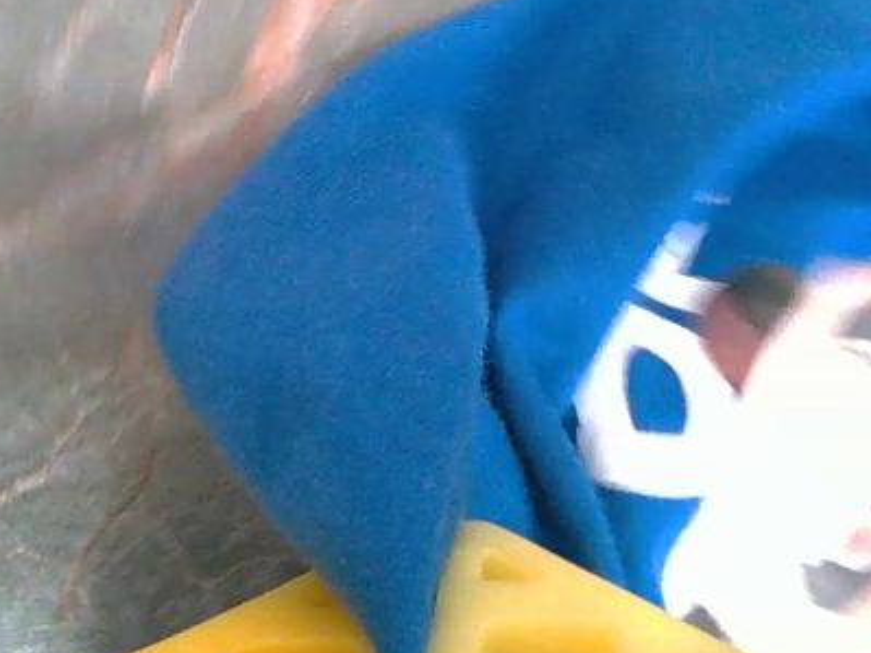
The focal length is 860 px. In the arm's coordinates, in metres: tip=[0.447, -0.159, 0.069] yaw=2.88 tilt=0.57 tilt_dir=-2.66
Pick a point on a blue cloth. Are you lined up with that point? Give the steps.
Blue cloth: at (387, 313)
Spot straight below the gripper: (298, 460)
Offset right in the image ≈ 0.001 m
Offset up in the image ≈ 0.028 m
Image right, in the arm's axes = (cos(yaw), sin(yaw)) = (cos(2.88), sin(2.88)) = (-0.966, 0.259)
Image up, in the arm's axes = (-sin(yaw), cos(yaw)) = (-0.259, -0.966)
Move = offset right × image right + offset up × image up = 0.001 × (-0.966, 0.259) + 0.028 × (-0.259, -0.966) = (-0.008, -0.027) m
New position = tip + move = (0.447, -0.159) + (-0.008, -0.027) = (0.439, -0.186) m
Length of the move = √((-0.008)² + (-0.027)²) = 0.028 m
Lined up (within 0.02 m)? 0.028 ≥ 0.02, so no
